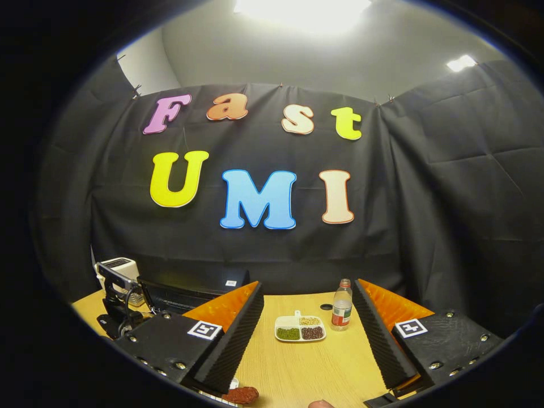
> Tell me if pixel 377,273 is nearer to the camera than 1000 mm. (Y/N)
Y
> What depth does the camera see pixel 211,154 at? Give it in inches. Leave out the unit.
32.7
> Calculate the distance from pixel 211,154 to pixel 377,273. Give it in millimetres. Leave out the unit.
1058
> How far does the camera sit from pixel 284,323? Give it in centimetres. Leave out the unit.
46.1
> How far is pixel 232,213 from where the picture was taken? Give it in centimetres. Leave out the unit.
78.5
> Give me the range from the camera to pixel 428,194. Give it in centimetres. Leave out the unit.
61.2
